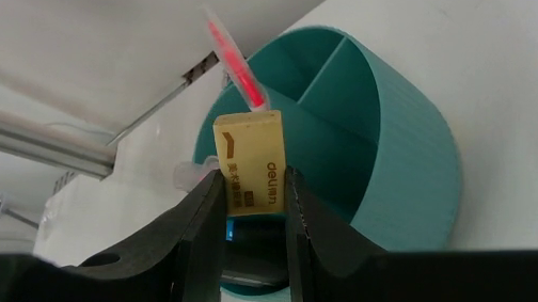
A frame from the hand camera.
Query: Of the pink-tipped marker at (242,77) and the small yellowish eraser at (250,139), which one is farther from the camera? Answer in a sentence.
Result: As for the small yellowish eraser at (250,139) and the pink-tipped marker at (242,77), the farther away is the pink-tipped marker.
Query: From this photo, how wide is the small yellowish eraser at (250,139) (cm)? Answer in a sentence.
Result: Measured across, the small yellowish eraser at (250,139) comes to 2.1 cm.
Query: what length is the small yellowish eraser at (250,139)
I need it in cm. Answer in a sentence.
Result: The physical length of the small yellowish eraser at (250,139) comes to roughly 3.4 cm.
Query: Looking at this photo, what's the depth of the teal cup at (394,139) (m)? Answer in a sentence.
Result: Relative to the camera, the teal cup at (394,139) sits at a depth of 0.178 m.
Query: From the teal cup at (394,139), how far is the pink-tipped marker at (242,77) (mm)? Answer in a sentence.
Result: The Euclidean distance from the teal cup at (394,139) to the pink-tipped marker at (242,77) measures 72 mm.
